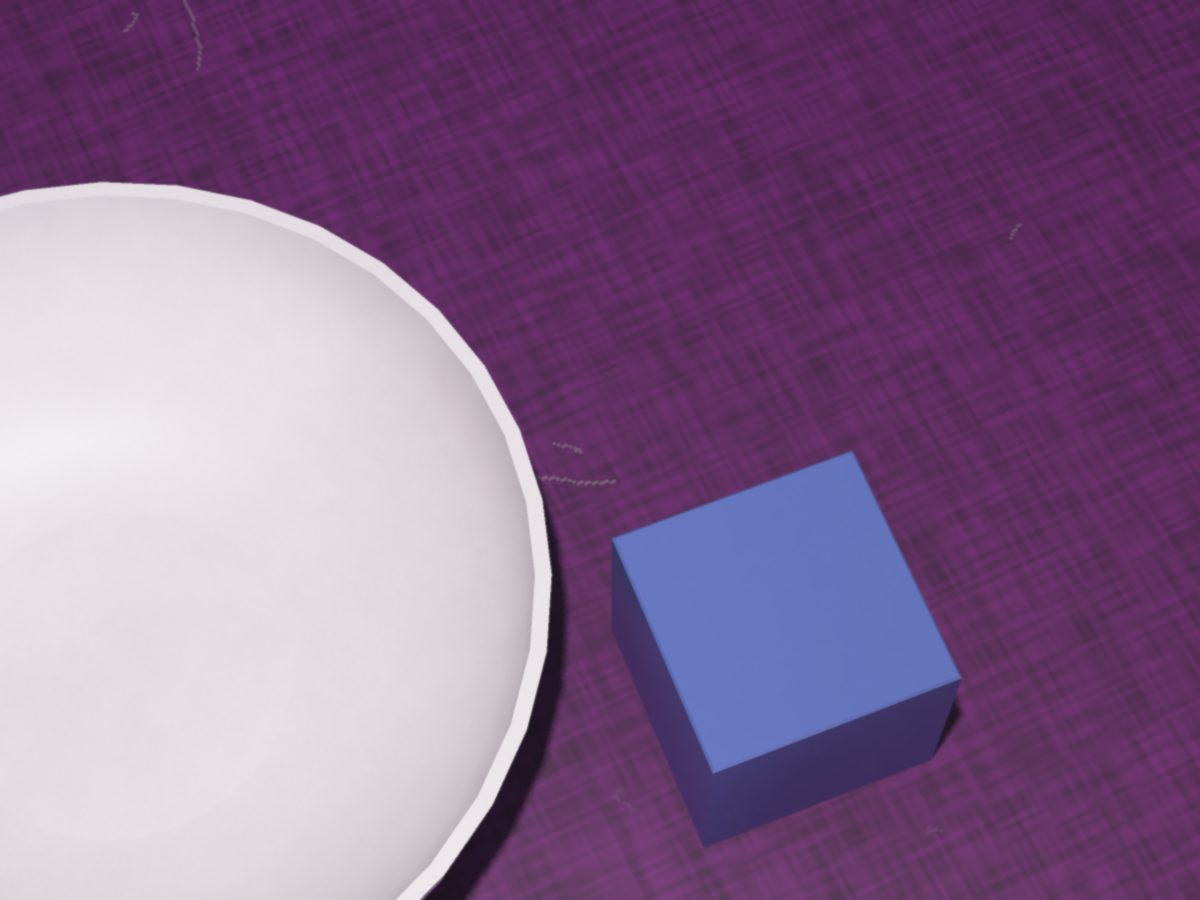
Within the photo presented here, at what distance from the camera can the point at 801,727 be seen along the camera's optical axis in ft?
1.504

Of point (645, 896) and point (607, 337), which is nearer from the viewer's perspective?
point (645, 896)

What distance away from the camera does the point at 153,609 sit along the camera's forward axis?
1.695 ft

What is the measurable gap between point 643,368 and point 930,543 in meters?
0.072

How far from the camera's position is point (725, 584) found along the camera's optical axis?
47.0cm

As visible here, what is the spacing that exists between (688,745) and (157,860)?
0.353 ft

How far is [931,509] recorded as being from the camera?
20.85 inches

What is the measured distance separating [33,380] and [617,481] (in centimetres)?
12.3

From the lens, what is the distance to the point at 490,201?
0.561 m

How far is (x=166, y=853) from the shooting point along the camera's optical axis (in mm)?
495

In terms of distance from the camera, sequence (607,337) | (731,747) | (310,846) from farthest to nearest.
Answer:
(607,337)
(310,846)
(731,747)

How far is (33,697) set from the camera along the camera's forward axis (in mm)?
509

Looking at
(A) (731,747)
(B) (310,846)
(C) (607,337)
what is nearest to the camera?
(A) (731,747)

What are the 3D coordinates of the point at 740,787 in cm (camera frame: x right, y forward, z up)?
(2.6, 47.1, -6.2)

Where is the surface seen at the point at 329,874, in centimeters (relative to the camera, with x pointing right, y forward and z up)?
(-5.1, 48.3, -8.0)

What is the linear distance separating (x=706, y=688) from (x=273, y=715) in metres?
0.096

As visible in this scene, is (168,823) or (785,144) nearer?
(168,823)

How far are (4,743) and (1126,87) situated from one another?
0.283m

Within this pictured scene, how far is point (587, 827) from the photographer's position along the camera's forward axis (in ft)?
1.645

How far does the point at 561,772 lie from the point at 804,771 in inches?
2.13

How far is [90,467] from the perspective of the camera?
529 mm

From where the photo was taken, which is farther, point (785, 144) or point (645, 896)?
point (785, 144)

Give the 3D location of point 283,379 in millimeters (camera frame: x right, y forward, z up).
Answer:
(-65, 524, 14)
